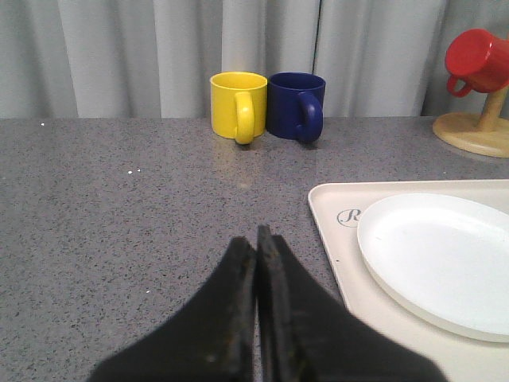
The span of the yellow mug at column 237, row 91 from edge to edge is 8.4 centimetres.
